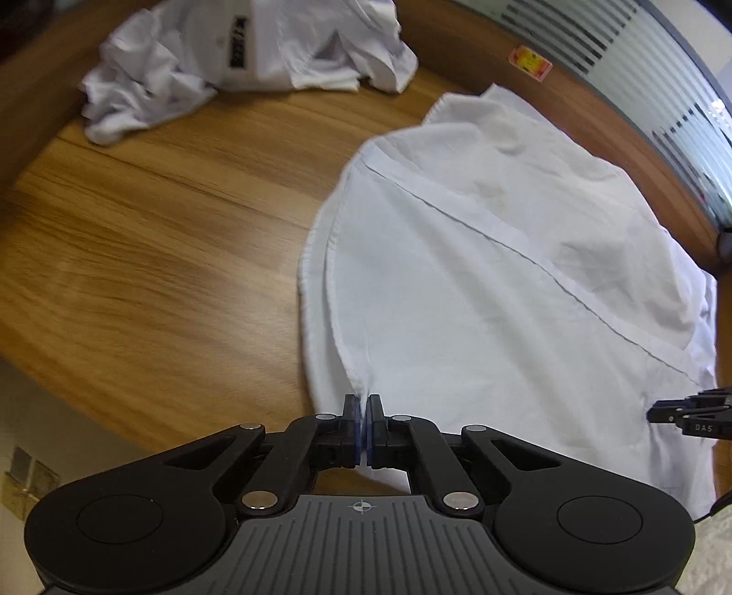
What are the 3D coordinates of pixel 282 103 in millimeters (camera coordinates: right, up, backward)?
(-84, 219, -294)

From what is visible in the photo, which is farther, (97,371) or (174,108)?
(174,108)

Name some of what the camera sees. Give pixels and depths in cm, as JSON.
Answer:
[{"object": "white shirt", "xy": [481, 284], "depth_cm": 26.0}, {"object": "wooden table", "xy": [151, 256], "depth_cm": 19.9}]

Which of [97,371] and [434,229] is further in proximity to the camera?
[434,229]

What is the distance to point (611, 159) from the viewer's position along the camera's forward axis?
0.46 metres

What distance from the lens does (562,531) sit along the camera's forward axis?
0.05 meters

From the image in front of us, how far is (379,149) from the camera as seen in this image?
285 mm

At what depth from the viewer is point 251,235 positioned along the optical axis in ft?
0.75

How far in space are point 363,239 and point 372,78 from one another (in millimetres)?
249

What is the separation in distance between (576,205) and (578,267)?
0.09 metres

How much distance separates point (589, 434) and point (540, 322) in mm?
109

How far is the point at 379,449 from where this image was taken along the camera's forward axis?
99 millimetres

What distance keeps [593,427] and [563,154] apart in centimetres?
33.6

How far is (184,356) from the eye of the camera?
18.5cm

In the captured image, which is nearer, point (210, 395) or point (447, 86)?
point (210, 395)

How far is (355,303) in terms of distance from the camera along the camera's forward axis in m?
0.22

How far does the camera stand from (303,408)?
7.68 inches

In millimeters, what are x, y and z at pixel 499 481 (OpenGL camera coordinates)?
(31, -37, -68)
